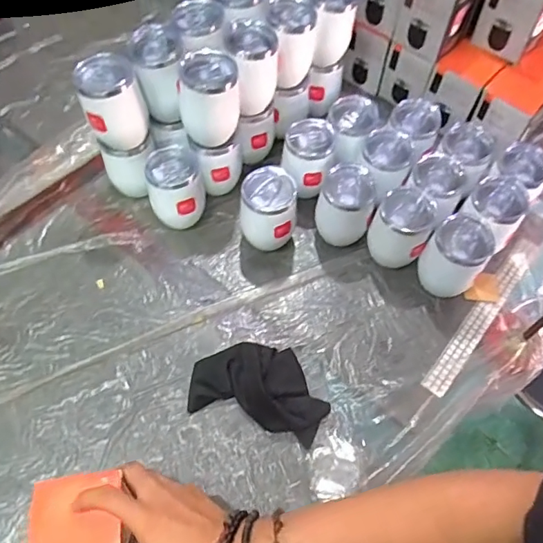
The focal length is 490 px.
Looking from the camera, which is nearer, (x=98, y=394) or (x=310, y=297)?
(x=98, y=394)

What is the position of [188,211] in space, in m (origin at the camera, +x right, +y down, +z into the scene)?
(-0.128, -0.093, 0.758)

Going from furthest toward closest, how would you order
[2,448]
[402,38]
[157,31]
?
[402,38] → [157,31] → [2,448]

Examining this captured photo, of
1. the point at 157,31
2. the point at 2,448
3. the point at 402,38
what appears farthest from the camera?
the point at 402,38

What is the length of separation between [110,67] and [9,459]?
1.735 feet

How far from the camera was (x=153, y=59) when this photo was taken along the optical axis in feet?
2.274

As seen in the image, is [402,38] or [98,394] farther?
[402,38]

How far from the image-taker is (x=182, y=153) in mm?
754

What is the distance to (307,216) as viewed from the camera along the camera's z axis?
0.815m

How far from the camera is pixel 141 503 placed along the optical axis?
0.457 m

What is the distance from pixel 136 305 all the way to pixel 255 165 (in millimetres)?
326

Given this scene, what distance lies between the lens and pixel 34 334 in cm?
71.1

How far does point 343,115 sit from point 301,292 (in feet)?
0.986

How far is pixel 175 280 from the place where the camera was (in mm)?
768

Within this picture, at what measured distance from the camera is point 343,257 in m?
0.790

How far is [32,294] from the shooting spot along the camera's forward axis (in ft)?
2.435

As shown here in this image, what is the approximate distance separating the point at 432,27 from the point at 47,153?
26.26 inches

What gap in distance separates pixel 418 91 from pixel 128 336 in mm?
678

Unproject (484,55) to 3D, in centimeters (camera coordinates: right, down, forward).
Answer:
(38.0, -38.5, 88.0)

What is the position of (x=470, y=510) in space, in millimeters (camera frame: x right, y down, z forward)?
(147, 177, 366)

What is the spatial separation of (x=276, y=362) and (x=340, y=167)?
30.0 cm

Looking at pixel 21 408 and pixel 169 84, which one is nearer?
pixel 21 408

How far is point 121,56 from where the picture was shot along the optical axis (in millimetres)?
677
